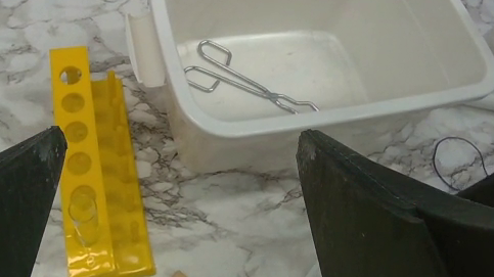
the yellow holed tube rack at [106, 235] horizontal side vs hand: left
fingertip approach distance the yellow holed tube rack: 1.7 inches
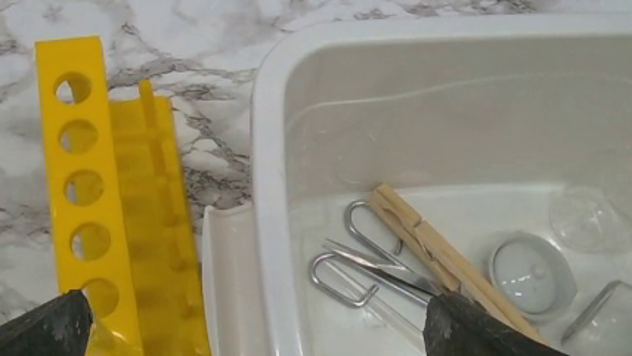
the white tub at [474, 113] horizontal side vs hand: right
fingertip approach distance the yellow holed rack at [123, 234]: 4.8 inches
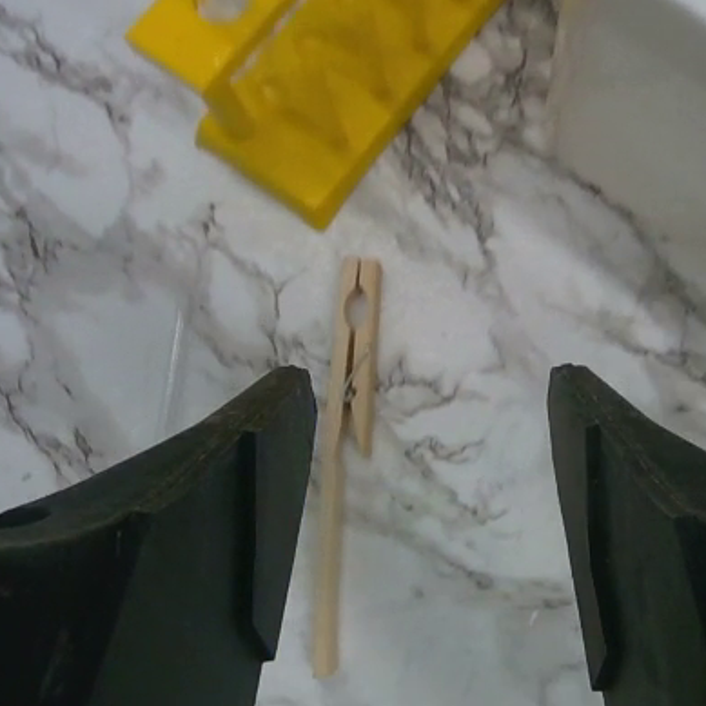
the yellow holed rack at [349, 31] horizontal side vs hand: left
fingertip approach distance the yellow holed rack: 9.3 inches
